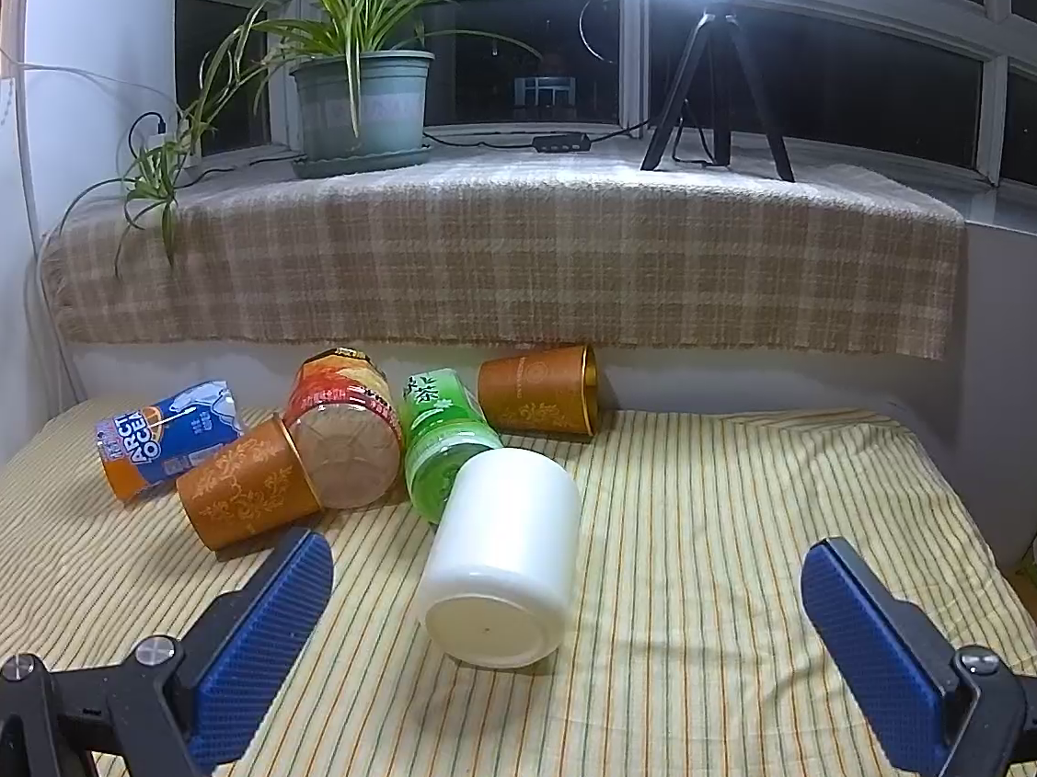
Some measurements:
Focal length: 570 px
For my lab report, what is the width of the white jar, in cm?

The true width of the white jar is 6.8 cm.

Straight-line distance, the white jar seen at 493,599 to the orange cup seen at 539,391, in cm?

The distance from the white jar seen at 493,599 to the orange cup seen at 539,391 is 21.0 cm.

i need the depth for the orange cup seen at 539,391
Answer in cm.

In camera coordinates, the orange cup seen at 539,391 has a depth of 41.9 cm.

